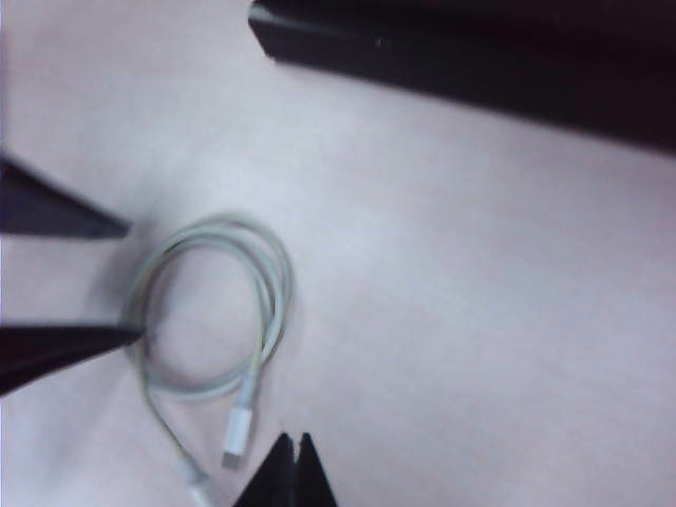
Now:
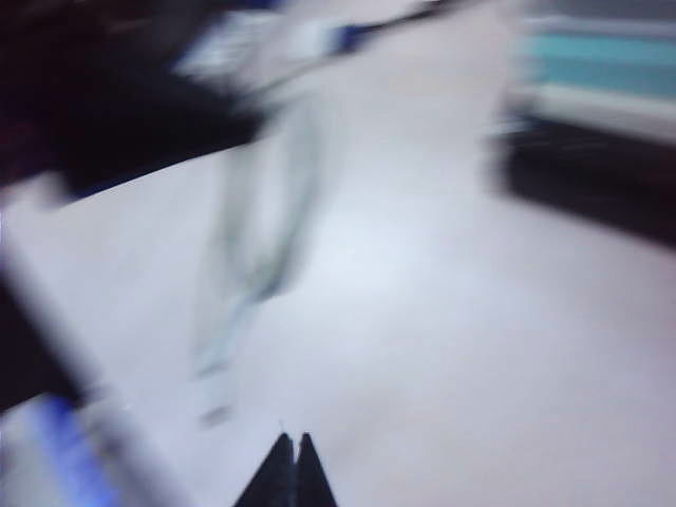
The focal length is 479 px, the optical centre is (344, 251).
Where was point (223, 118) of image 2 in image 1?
moved
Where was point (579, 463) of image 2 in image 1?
[365, 410]
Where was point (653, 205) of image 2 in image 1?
[426, 46]
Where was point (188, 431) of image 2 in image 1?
out of view
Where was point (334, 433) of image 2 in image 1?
[80, 426]
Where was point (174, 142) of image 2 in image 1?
moved
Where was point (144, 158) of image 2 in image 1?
moved
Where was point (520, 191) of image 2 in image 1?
[278, 54]
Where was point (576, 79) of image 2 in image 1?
out of view
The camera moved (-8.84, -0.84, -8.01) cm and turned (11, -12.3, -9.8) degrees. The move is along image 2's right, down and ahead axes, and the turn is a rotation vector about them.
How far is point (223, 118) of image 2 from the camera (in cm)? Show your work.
In image 1: it moved, so can't triangulate
Depth ≈ 18.9 cm
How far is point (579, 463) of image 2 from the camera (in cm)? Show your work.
In image 1: (365, 410)
Lens distortion: small
With the camera's turn undone = (365, 410) rotated by (-11, 12.3, 9.8) degrees = (437, 538)
Parallax in x = 437 - 579 = -142 px
Pixels from centre = 437 - 344 = 93 px
Depth = (focal length · move right - pixels from centre · move ahead) / parallax = (479 · (-8.84) - 93 · (-8.01)) / (-142) = (-4234.36 - (-744.93)) / (-142) = -3489.43 / (-142) = 24.6 cm
